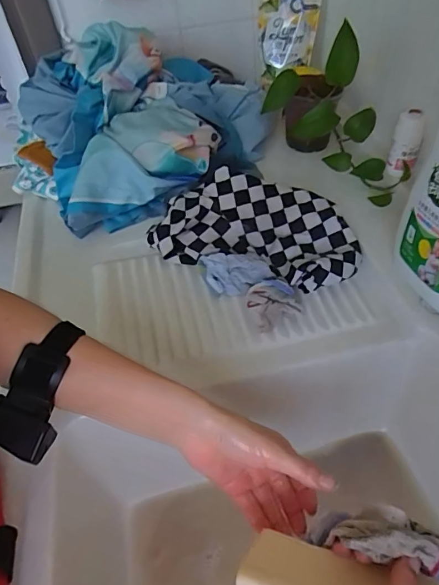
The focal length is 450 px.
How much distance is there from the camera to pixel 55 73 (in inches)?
29.07

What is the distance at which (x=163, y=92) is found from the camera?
76.5 cm

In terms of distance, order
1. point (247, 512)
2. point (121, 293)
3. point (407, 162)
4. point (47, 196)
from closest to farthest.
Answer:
point (247, 512), point (121, 293), point (407, 162), point (47, 196)

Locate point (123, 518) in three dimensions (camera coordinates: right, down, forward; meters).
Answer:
(-0.110, 0.262, 0.538)

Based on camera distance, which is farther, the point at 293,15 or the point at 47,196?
the point at 293,15

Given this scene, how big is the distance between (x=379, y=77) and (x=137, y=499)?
0.990 meters

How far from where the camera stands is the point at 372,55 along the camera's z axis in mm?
944

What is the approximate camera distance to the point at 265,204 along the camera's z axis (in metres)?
0.643

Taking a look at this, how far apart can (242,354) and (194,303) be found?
0.101 metres

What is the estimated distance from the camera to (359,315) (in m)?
0.562

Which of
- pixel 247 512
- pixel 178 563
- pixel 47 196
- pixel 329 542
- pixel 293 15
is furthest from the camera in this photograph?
pixel 293 15

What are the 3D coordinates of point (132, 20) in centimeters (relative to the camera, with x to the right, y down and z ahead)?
(-18.4, -57.9, 93.9)

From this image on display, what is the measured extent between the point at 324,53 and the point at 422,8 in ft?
1.232

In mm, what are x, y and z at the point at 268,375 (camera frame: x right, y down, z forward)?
(56, 94, 510)

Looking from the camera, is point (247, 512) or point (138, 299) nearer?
point (247, 512)

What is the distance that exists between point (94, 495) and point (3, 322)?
0.275m

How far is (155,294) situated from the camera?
0.597 metres

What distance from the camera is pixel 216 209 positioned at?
0.644 metres

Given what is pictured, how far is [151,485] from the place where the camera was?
555 mm

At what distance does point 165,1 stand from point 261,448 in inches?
36.68

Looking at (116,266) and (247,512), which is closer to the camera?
(247,512)

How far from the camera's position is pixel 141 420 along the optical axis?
0.368 meters

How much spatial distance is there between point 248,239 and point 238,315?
128 millimetres
